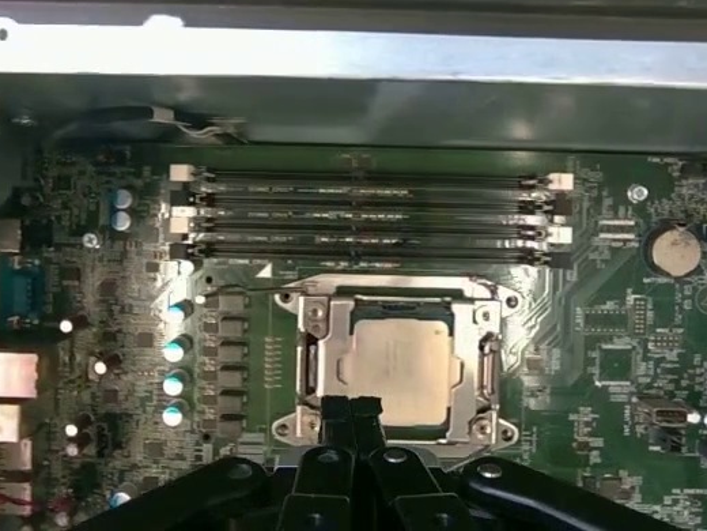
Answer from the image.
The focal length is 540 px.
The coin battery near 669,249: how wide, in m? 0.021 meters
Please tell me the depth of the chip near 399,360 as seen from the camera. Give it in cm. 21.7 centimeters
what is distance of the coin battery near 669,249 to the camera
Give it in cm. 21.9 centimeters
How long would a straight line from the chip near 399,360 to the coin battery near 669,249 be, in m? 0.120 meters
